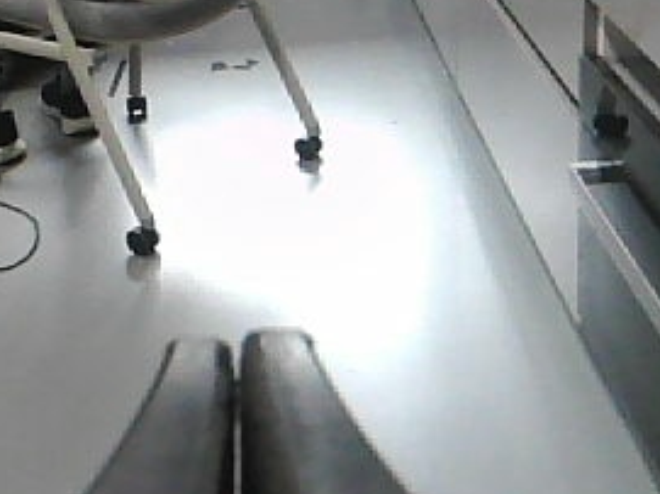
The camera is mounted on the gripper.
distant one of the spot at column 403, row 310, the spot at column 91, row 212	The spot at column 91, row 212
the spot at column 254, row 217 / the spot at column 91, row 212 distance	33 centimeters
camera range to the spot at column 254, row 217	226 centimeters
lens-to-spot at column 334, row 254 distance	212 centimeters
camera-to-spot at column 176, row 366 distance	11 centimeters
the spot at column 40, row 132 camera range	269 centimeters
